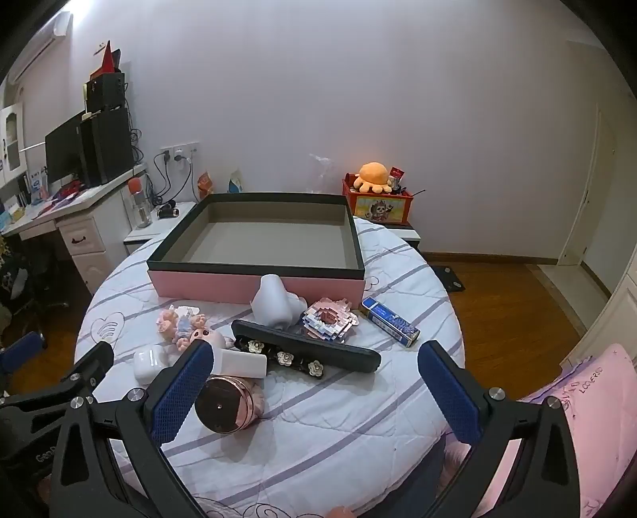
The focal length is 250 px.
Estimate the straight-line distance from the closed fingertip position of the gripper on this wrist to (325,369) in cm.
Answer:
12.1

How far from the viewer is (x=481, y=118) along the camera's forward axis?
3.308 ft

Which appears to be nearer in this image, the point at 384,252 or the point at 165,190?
the point at 384,252

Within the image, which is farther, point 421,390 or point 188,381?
point 421,390

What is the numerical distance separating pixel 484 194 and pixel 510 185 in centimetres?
28.5

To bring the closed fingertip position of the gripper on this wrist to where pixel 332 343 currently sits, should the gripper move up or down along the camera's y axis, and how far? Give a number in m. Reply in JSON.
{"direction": "down", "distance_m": 0.027}

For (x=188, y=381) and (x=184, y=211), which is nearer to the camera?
(x=188, y=381)

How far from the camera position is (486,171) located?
1224 mm

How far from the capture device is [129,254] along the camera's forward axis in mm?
1011

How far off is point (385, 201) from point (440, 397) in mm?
1139

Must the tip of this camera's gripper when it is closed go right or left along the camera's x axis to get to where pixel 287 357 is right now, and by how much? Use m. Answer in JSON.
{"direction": "left", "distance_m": 0.026}

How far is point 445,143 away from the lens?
112.4 centimetres

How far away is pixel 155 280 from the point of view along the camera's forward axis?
28.5cm

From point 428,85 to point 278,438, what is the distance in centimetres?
150.6

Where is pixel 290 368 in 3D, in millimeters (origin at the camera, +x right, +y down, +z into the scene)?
(-23, 95, 232)

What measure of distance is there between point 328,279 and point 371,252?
153 mm

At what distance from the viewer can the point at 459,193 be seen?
1325 millimetres

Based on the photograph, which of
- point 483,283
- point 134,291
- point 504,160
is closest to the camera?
point 134,291

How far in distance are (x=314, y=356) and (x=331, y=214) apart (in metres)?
0.314

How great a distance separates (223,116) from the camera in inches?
39.21

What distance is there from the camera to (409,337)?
251 mm

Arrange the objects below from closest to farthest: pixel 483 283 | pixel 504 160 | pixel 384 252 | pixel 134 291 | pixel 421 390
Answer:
pixel 421 390
pixel 134 291
pixel 384 252
pixel 504 160
pixel 483 283

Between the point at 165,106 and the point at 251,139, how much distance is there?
1.795 feet

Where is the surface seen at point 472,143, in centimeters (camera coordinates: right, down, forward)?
(96.9, -78.9, 111.5)

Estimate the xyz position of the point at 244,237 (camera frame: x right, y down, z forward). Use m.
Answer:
(-0.124, -0.063, 0.421)

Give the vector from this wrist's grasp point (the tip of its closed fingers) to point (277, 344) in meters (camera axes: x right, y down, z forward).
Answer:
(-0.036, 0.031, 0.095)

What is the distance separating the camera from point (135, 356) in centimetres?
20.4
